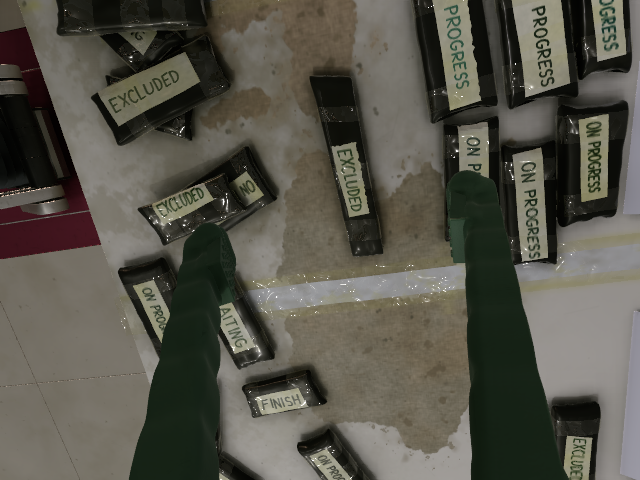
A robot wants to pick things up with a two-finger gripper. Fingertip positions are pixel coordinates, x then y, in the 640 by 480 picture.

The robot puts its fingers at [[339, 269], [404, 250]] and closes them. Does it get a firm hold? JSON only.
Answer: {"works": false, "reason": "slips"}

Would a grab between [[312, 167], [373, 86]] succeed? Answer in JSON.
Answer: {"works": true}

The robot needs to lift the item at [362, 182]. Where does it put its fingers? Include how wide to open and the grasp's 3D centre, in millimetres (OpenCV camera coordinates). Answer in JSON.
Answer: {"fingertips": [[321, 175], [378, 161]], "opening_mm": 54, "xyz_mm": [28, -66, 355]}

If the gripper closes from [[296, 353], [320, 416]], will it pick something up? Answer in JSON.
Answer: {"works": true}

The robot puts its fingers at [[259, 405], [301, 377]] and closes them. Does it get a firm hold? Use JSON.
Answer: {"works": false, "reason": "too_narrow"}

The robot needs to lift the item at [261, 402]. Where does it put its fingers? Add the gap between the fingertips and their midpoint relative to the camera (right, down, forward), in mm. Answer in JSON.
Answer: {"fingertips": [[274, 368], [293, 412]], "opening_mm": 63, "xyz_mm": [-41, 172, 436]}

